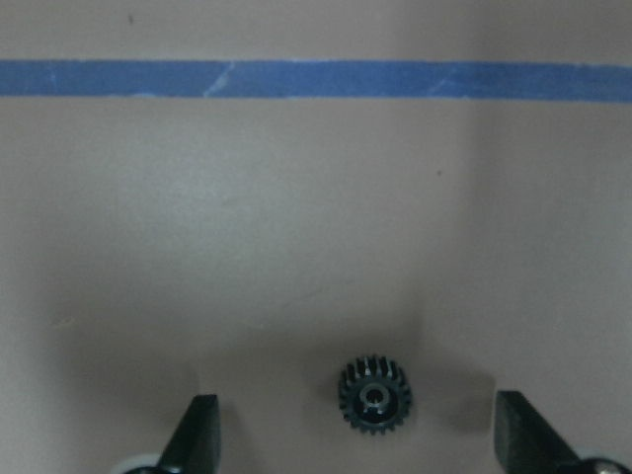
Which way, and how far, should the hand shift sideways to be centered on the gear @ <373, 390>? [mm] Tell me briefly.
Roughly 4 millimeters right for the gear @ <373, 390>.
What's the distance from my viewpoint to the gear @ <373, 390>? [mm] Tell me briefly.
Somewhere near 139 millimeters.
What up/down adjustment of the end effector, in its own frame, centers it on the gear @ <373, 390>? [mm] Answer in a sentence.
You need 14 millimeters up.
